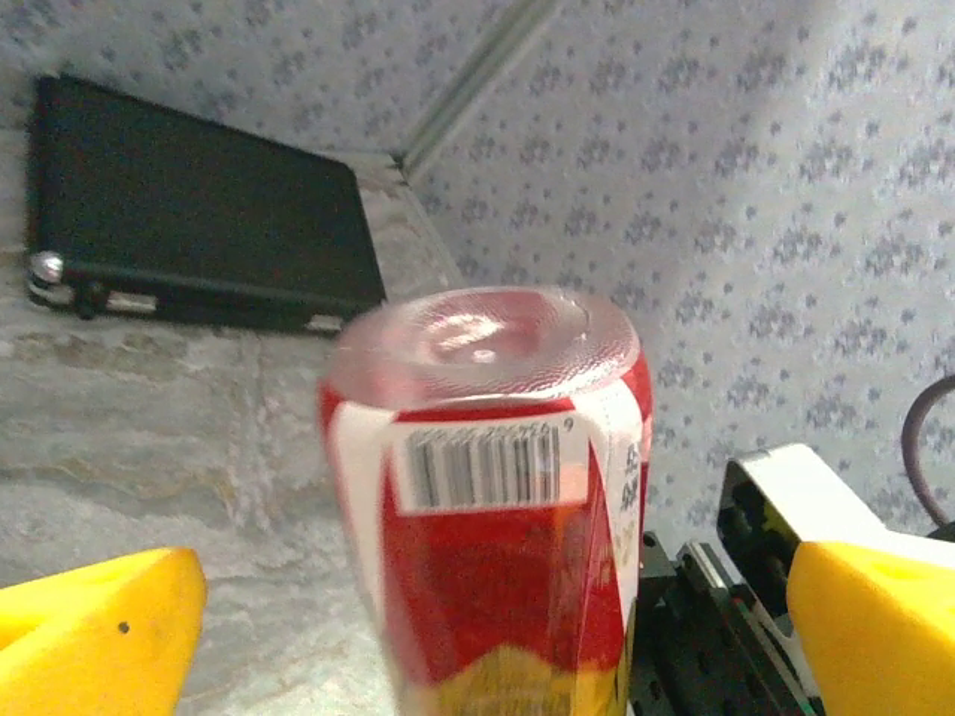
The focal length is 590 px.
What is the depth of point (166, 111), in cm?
53.6
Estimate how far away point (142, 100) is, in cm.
52.7
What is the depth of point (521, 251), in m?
0.827
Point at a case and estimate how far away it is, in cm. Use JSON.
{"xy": [196, 209], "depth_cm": 50.6}
